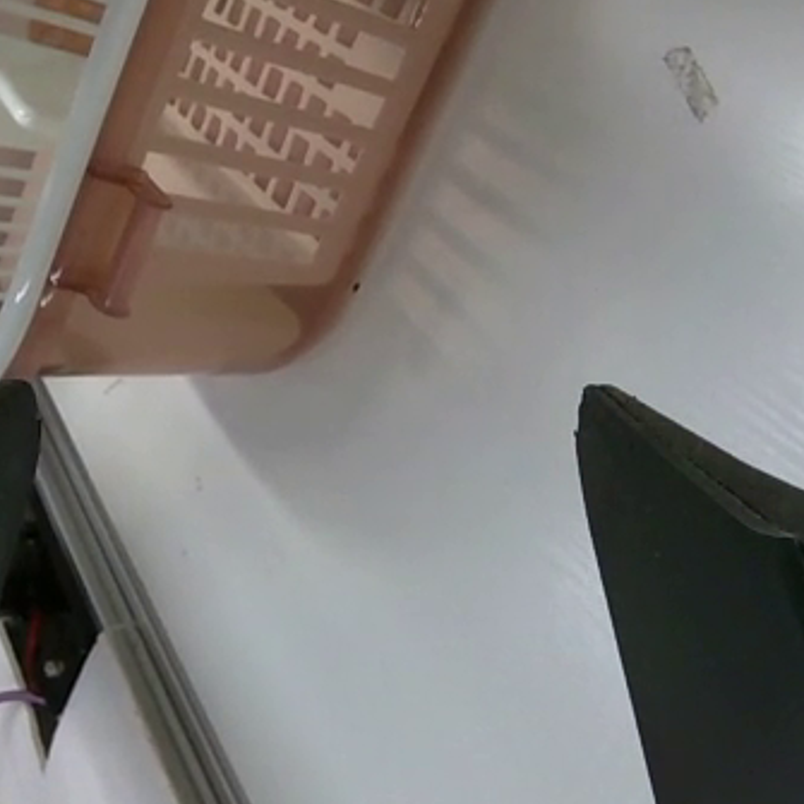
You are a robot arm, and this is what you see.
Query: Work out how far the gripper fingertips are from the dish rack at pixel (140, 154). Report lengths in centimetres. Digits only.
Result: 20.1
